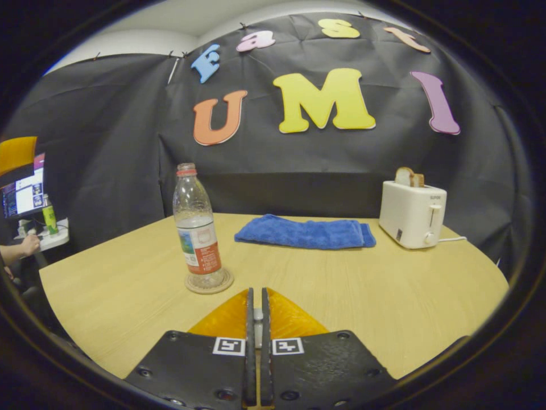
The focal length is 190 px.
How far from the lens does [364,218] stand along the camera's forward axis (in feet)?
2.09

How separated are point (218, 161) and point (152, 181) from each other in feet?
1.24

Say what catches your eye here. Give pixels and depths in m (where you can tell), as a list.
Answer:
- white toaster (412, 214): 0.347 m
- monitor (22, 191)
- folded blue towel (306, 233): 0.485 m

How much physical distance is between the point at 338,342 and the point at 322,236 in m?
0.41

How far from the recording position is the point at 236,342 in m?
0.06

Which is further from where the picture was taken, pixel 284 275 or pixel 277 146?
pixel 277 146

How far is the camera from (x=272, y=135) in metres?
0.71

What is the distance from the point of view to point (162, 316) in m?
0.18

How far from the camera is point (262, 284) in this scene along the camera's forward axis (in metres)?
0.29

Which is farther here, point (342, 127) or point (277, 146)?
point (277, 146)

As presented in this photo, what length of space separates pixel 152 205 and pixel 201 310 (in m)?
0.82

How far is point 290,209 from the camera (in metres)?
0.77

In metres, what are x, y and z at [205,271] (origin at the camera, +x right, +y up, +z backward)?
(-0.106, -0.117, -0.264)

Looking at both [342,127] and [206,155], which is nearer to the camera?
[342,127]

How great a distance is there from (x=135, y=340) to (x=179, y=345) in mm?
191

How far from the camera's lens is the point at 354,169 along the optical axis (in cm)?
60.5

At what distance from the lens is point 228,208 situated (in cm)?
86.3

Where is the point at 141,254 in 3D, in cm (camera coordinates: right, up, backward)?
(-35.9, -14.5, -40.5)
